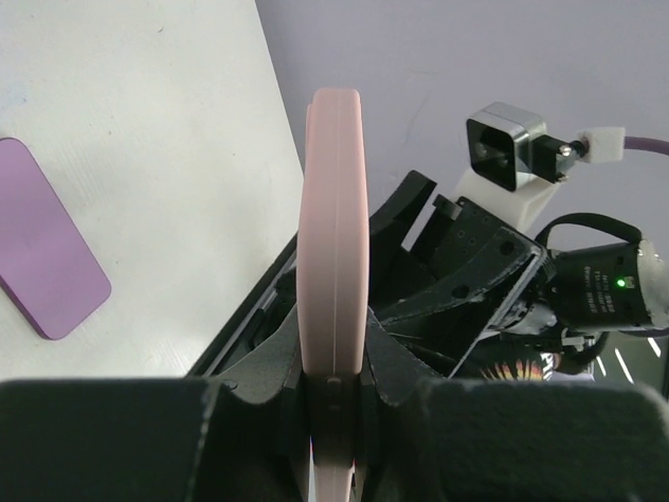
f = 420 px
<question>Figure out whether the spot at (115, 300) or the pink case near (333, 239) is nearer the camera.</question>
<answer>The pink case near (333, 239)</answer>
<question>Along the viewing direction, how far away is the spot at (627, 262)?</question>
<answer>24.6 cm</answer>
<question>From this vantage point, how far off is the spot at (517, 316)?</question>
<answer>29.0 cm</answer>
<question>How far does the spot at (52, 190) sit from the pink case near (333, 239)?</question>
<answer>34.6 cm</answer>
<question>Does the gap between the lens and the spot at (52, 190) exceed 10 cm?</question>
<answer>Yep</answer>
